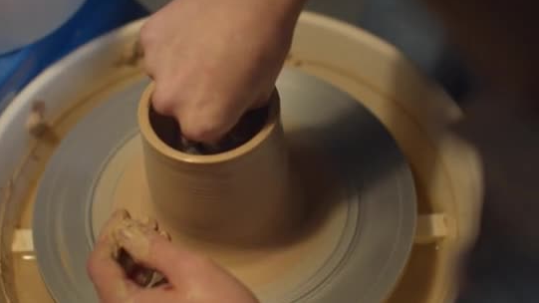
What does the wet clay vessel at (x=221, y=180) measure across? Width-wise, the wet clay vessel at (x=221, y=180) comes in at 12.5 centimetres.
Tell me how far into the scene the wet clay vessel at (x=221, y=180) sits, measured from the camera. The distance between the lens and the wet clay vessel at (x=221, y=180) is 83.9 centimetres.
